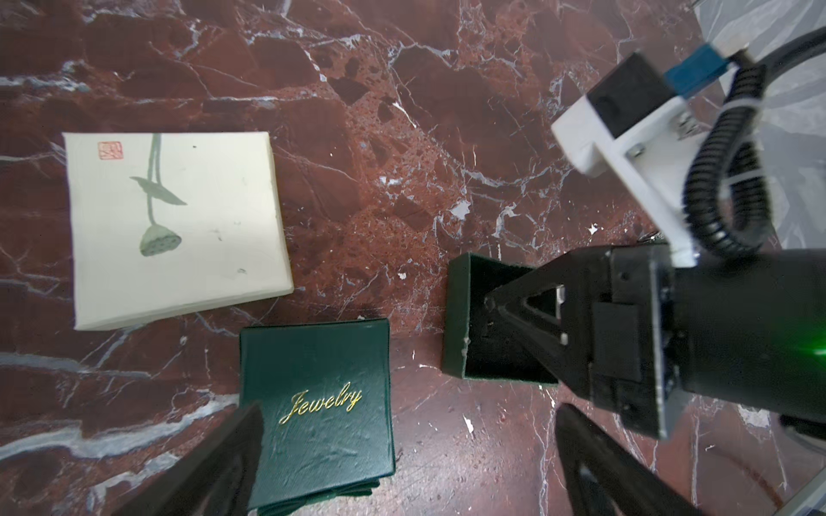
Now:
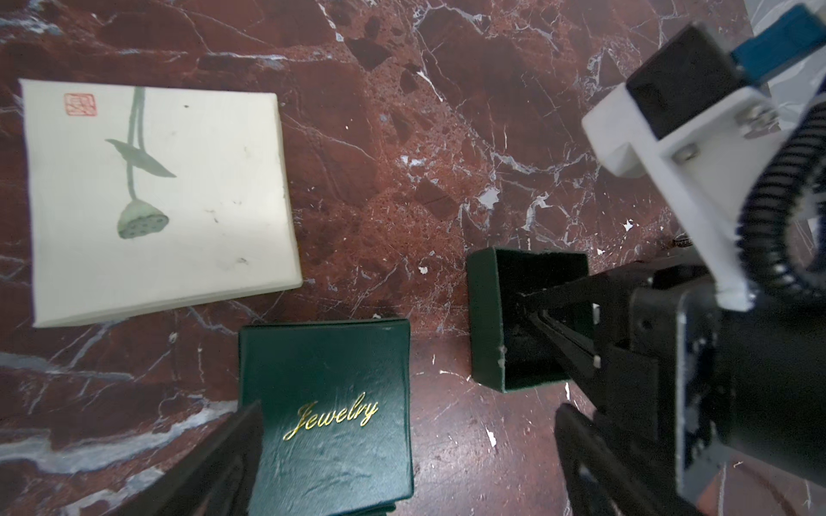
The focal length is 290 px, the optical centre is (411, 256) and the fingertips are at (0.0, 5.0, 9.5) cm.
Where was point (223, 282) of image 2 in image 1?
[226, 289]
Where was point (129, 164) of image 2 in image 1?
[149, 195]
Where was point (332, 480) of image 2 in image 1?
[323, 458]
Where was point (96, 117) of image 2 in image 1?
[122, 159]
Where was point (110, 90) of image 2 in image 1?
[133, 138]
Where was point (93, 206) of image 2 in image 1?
[120, 231]
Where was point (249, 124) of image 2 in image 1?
[246, 158]
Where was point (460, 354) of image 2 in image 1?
[437, 349]
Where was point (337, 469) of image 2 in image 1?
[327, 449]
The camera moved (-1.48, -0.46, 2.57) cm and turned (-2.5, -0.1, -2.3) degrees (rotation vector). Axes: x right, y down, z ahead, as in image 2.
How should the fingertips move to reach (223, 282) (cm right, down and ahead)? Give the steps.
Match in image 1: (226, 289)
Lens distortion: small
With the camera's turn undone = (226, 289) rotated by (2.5, 0.1, 2.3) degrees = (226, 269)
Disparity in y = 269 − 282 = -13 px
Pixels from centre = 269 − 256 = 13 px
Depth = (focal length × move down − pixels from centre × move ahead) / disparity = (290 × (-0.46) − 13 × 2.57) / (-13) = (-133.4 − 33.41) / (-13) = -166.81 / (-13) = 12.8 cm
Right of the camera = (x − centre x) × depth / focal length = (223 − 411) × 12.8 / 290 = -8.3 cm
Down from the camera = (y − centre y) × depth / focal length = (282 − 256) × 12.8 / 290 = 1.1 cm
From the fingertips = (right, down, depth) − fingertips = (-8.3, 1.1, 12.8) − (0.0, 5.0, 9.5) = (-8.3, -3.9, 3.3) cm
Would closing now pinch that exact spot? no
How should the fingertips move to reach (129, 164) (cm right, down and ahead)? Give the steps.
Match in image 1: (149, 195)
Lens distortion: small
With the camera's turn undone = (149, 195) rotated by (2.5, 0.1, 2.3) degrees = (150, 171)
Disparity in x = 150 − 129 = 21 px
Pixels from centre = 150 − 411 = -261 px
Depth = (focal length × move right − pixels from centre × move ahead) / disparity = (290 × (-1.48) − (-261) × 2.57) / 21 = (-429.2 − (-670.77)) / 21 = 241.57 / 21 = 11.5 cm
Right of the camera ≈ -11.2 cm
Down from the camera ≈ -3.4 cm
From the fingertips = (right, down, depth) − fingertips = (-11.2, -3.4, 11.5) − (0.0, 5.0, 9.5) = (-11.2, -8.4, 2.0) cm
Would closing now pinch that exact spot? no
